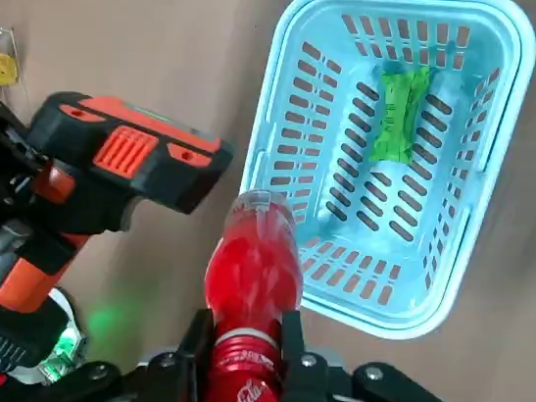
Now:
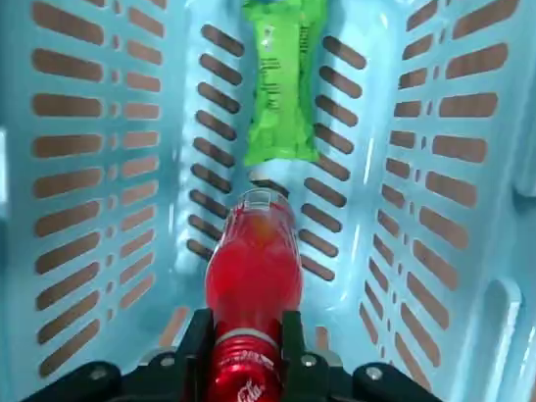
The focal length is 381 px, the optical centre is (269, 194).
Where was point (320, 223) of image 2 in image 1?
[409, 203]
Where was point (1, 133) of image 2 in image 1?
[275, 124]
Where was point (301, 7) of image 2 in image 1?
[413, 79]
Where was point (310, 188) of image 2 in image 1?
[405, 181]
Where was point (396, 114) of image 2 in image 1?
[462, 142]
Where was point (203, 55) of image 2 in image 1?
[355, 98]
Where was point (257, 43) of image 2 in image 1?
[386, 95]
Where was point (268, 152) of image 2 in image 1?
[382, 155]
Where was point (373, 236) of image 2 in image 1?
[438, 215]
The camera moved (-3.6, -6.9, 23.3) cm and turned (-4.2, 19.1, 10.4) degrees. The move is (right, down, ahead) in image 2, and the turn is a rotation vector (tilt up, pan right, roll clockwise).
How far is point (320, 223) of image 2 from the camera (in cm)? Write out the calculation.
In image 1: (409, 203)
Lens distortion: small
Corrected for the turn = (409, 203) rotated by (4.2, -19.1, -10.4) degrees = (274, 162)
Parallax in y = 162 - 223 = -61 px
Pixels from centre = 162 - 194 = -32 px
Depth = (focal length * move down - pixels from centre * move ahead) / parallax = (381 * (-6.9) - (-32) * 23.3) / (-61) = (-2628.9 - (-745.6)) / (-61) = -1883.3 / (-61) = 30.9 cm
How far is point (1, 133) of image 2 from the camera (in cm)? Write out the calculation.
In image 1: (275, 124)
Lens distortion: small
Corrected for the turn = (275, 124) rotated by (4.2, -19.1, -10.4) degrees = (127, 102)
Parallax in x = 127 - 1 = 126 px
Pixels from centre = 127 - 269 = -142 px
Depth = (focal length * move right - pixels from centre * move ahead) / parallax = (381 * (-3.6) - (-142) * 23.3) / 126 = (-1371.6 - (-3308.6)) / 126 = 1937 / 126 = 15.4 cm
